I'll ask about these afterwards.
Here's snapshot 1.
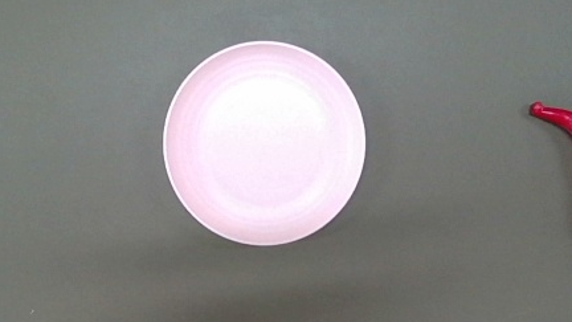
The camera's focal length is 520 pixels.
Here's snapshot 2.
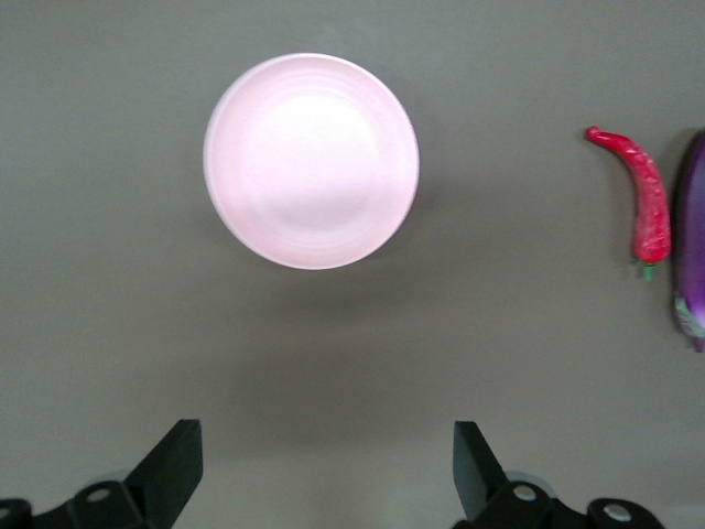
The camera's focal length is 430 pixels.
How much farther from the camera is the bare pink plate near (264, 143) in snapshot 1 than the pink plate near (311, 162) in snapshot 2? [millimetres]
103
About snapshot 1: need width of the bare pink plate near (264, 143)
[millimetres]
196
